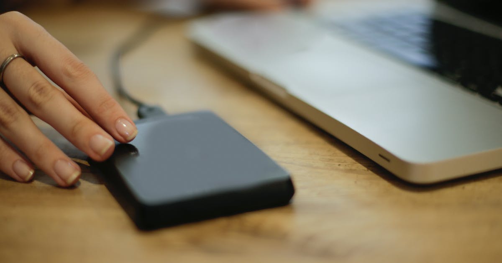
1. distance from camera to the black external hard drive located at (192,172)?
35.2 cm
